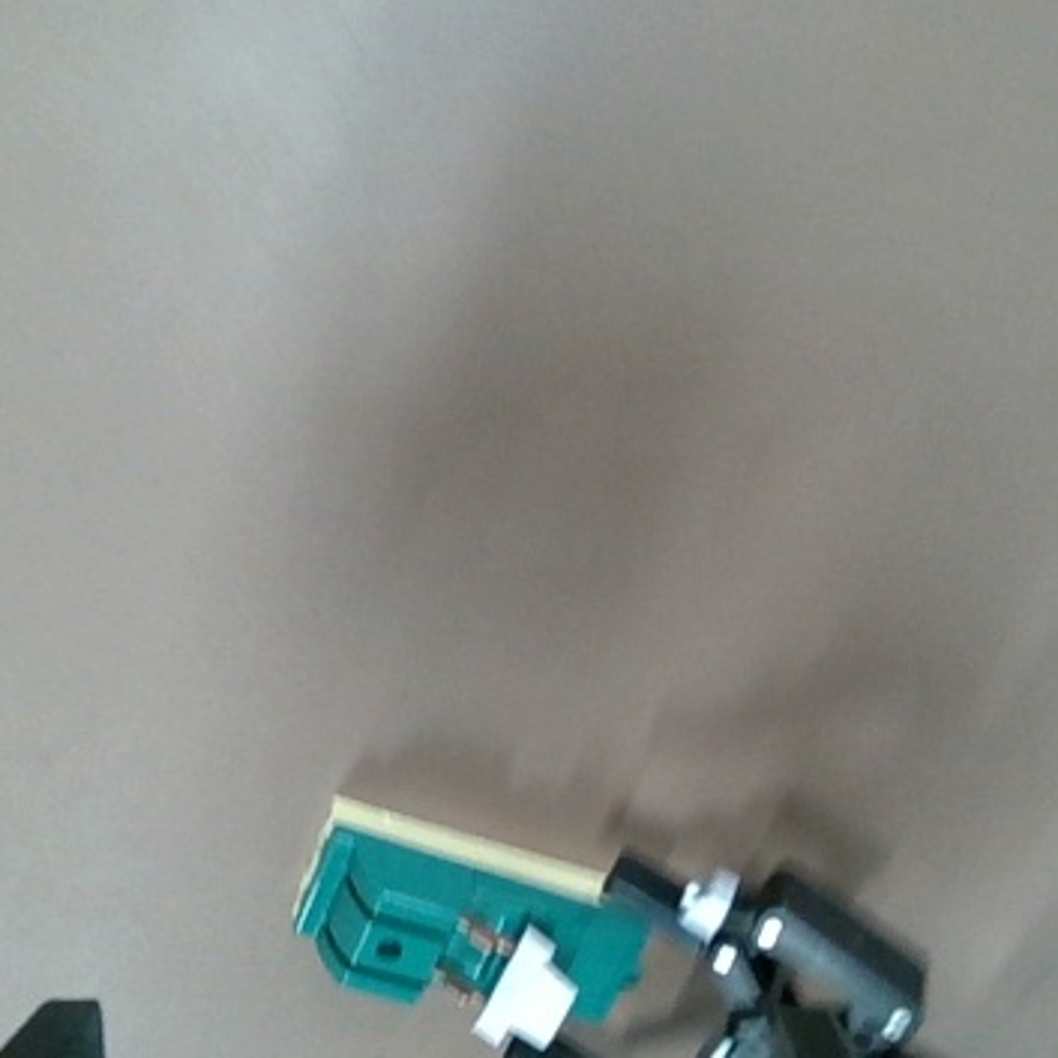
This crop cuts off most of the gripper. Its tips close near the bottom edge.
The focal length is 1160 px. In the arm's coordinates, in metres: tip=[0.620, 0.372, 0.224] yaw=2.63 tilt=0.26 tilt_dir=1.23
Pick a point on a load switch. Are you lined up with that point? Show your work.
Load switch: at (454, 924)
Going straight down, the gripper lands at: (452, 543)
Error right in the image: about -0.005 m
Error up in the image: about -0.121 m
Image right, in the arm's axes = (cos(yaw), sin(yaw)) = (cos(2.63), sin(2.63)) = (-0.872, 0.490)
Image up, in the arm's axes = (-sin(yaw), cos(yaw)) = (-0.490, -0.872)
Move = error right * image right + error up * image up = -0.005 * (-0.872, 0.490) + (-0.121) * (-0.490, -0.872) = (0.064, 0.103) m
New position = tip + move = (0.620, 0.372) + (0.064, 0.103) = (0.684, 0.475) m
Length of the move = sqrt(0.064^2 + 0.103^2) = 0.121 m
Lined up (within 0.02 m)? 0.121 >= 0.02, so no
